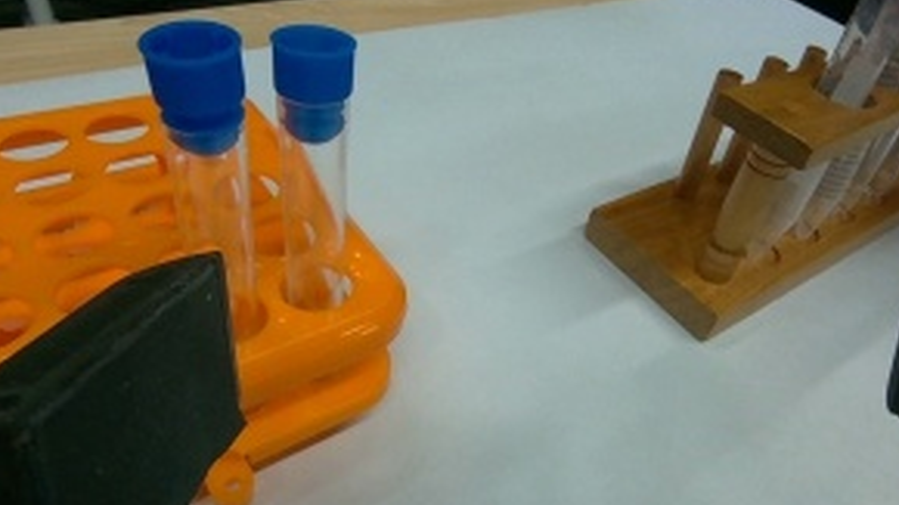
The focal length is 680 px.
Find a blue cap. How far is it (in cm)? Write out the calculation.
Pixel: (190, 48)
Edges: (188, 20), (200, 152)
Span in the image = sqrt((200 - 188)^2 + (152 - 20)^2) = 133 px
Real span ≈ 2.3 cm
Distance from the camera = focal length * real span / span in the image = 680 * 2.3 / 133 = 11.8 cm
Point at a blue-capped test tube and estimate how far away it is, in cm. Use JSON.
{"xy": [314, 48], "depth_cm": 12.9}
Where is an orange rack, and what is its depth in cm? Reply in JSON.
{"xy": [7, 212], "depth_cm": 17.3}
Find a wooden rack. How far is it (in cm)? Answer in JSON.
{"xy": [689, 258], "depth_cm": 25.9}
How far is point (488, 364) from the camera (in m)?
0.22
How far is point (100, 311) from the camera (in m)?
0.07
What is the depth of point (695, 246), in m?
0.27
